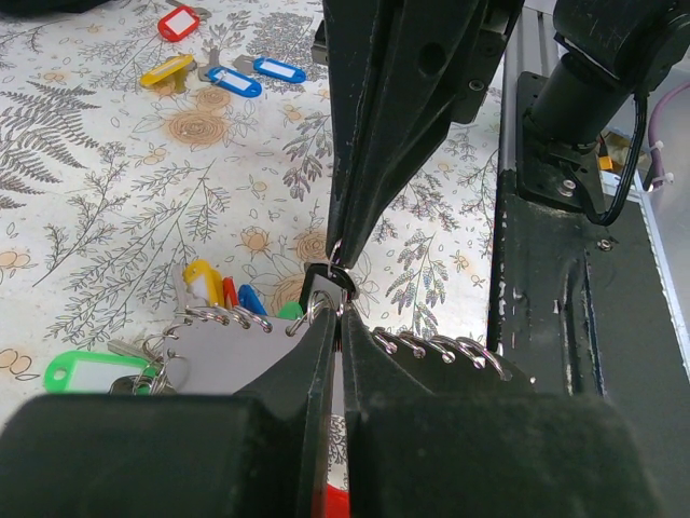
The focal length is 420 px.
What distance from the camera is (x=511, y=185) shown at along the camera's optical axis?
33.5 centimetres

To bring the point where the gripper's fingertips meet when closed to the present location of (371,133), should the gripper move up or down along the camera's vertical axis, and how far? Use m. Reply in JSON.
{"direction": "up", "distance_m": 0.062}

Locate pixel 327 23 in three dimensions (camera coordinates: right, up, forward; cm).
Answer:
(-0.6, 7.3, 12.6)

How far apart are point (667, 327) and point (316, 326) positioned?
0.263 metres

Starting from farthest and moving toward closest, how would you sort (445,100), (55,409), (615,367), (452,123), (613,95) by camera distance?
(452,123) → (613,95) → (615,367) → (445,100) → (55,409)

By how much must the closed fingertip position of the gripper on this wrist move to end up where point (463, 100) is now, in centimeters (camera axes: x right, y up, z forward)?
(5.1, 8.5, 2.0)

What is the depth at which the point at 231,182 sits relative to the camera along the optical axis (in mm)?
285

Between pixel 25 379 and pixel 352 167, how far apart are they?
178 mm

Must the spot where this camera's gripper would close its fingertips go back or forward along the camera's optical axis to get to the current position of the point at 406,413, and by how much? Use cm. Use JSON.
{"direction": "back", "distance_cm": 11.6}

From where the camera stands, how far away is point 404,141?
0.151 m

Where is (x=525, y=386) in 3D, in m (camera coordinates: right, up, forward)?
(0.057, -0.039, 0.133)

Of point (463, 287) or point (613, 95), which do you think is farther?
point (613, 95)

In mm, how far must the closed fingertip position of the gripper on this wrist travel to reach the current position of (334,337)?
28

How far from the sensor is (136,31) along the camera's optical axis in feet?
1.233

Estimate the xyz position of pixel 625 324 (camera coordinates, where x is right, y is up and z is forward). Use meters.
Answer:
(0.178, -0.038, 0.266)

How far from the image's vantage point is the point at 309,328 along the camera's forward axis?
0.123m

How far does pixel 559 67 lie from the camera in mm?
337

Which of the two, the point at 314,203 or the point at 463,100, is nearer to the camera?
the point at 463,100

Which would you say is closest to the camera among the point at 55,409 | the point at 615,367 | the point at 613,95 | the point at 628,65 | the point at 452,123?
the point at 55,409

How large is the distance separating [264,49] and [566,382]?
37.4 centimetres

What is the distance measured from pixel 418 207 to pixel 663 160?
0.887ft

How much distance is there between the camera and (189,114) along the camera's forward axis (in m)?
0.320

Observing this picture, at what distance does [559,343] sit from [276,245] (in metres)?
0.183

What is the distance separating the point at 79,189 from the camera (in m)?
0.260

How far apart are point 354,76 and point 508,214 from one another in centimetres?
21.8

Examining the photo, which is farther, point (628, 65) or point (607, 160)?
point (607, 160)

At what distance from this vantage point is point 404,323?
243 mm
